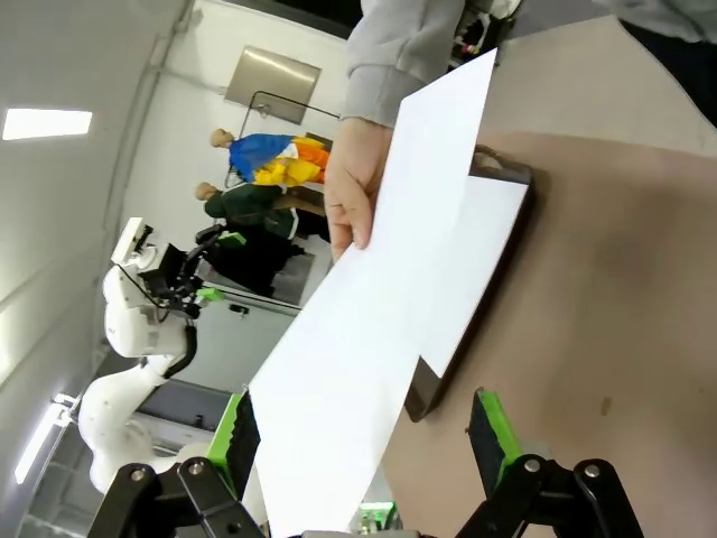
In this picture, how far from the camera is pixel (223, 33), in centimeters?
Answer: 348.3 cm.
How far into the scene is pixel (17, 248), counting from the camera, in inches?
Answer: I'd estimate 83.2 in.
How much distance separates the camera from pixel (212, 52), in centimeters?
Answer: Roughly 354.1 cm from the viewpoint.
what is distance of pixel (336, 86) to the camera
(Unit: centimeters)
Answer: 380.3 cm, roughly.
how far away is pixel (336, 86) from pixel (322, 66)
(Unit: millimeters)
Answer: That's roughly 268 mm.
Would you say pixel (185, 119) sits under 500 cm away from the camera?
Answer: Yes.
